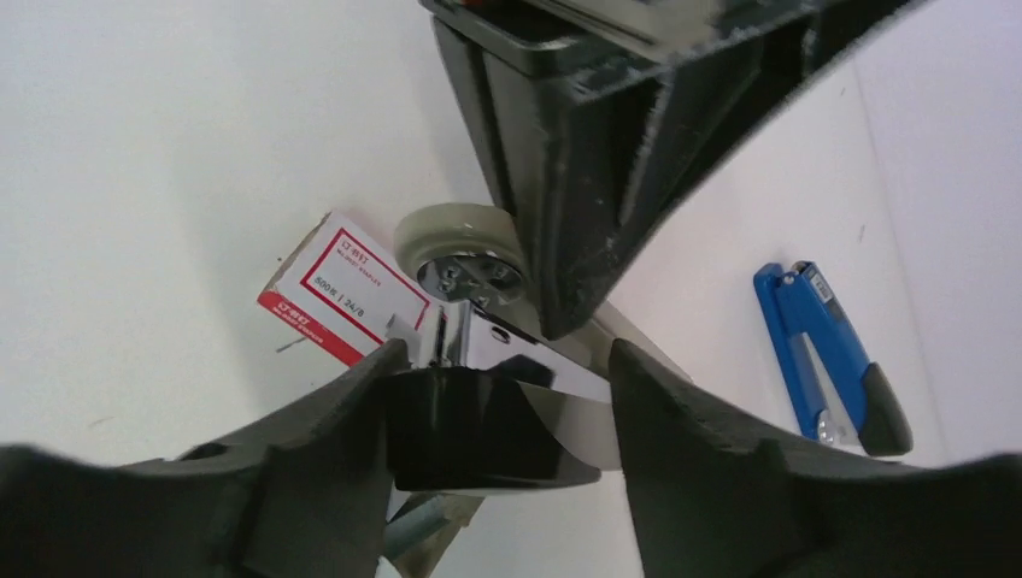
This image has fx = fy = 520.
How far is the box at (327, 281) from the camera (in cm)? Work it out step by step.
Actual size ≈ 3.9 cm
Edge pixels: (293, 253), (387, 329)
Size in the image = √((387 - 293)² + (329 - 253)²) = 121 px
Depth = focal length · actual size / size in the image = 520 · 3.9 / 121 = 16.8 cm
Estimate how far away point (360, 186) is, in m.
0.20
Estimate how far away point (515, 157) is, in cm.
9.8
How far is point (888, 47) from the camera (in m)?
0.51
